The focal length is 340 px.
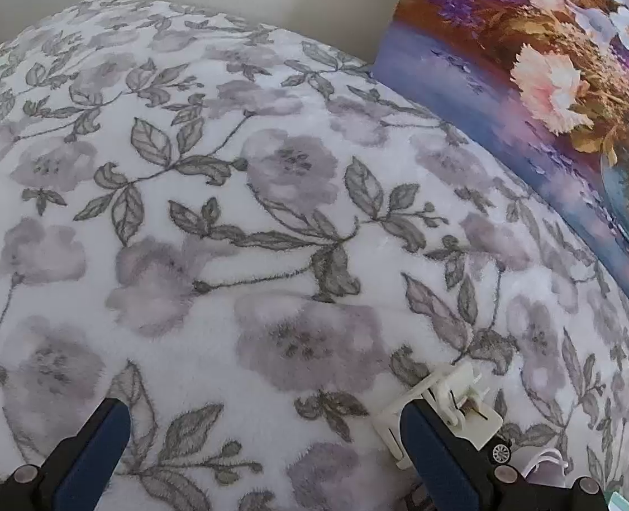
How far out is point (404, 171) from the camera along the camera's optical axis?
243 mm

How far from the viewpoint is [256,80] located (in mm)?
265

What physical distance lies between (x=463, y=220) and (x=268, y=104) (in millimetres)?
169

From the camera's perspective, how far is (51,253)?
15.3 centimetres

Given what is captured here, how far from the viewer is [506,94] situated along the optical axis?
0.25m

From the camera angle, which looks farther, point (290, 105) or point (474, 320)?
point (290, 105)

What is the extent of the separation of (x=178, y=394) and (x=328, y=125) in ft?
0.69

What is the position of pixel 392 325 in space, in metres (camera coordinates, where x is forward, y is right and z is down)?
(0.177, 0.043, 0.036)

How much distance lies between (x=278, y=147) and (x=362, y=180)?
61 millimetres

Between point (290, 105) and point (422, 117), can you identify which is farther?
point (422, 117)

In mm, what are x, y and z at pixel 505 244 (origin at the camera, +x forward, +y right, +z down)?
(236, 148, -14)

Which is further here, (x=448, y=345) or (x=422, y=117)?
(x=422, y=117)

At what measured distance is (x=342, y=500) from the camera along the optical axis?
0.13 m

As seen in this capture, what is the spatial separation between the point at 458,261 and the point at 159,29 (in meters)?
0.38

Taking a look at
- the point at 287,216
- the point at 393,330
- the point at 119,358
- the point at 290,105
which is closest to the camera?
the point at 119,358

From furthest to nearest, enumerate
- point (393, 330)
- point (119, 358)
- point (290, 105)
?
point (290, 105), point (393, 330), point (119, 358)

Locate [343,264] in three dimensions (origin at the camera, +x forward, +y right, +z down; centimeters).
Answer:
(19.1, 1.6, 0.5)

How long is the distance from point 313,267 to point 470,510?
5.60 inches

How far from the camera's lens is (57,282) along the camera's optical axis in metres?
0.15

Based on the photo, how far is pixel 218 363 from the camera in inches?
5.85

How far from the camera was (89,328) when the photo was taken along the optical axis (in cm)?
14.0

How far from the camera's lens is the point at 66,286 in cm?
14.7

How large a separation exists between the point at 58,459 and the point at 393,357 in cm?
15.6
